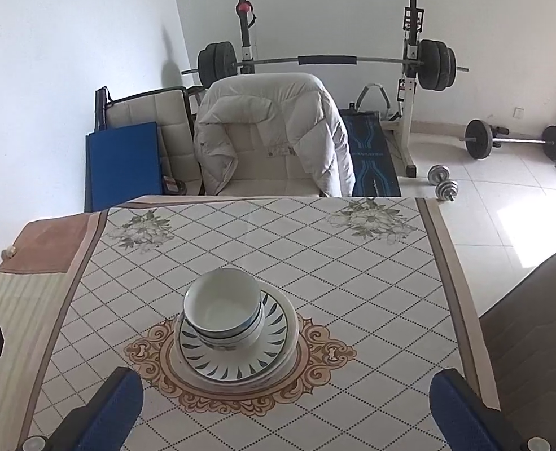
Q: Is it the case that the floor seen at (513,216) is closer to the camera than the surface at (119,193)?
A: No
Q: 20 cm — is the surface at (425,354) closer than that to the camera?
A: No
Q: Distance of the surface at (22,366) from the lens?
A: Approx. 54.9 cm
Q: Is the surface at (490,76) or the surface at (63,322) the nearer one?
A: The surface at (63,322)
